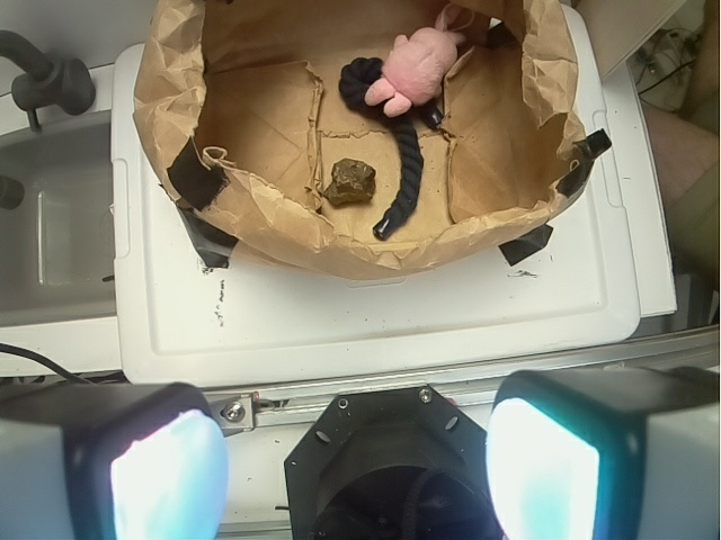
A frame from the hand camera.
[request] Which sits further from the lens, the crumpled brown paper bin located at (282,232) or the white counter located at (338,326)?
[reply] the white counter
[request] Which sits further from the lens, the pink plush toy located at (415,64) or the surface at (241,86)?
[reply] the surface at (241,86)
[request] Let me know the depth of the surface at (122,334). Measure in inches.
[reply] 11.4 in
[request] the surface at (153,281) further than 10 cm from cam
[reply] yes
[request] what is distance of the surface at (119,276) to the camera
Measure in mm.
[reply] 292 mm
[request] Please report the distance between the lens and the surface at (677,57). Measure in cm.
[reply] 98.1 cm
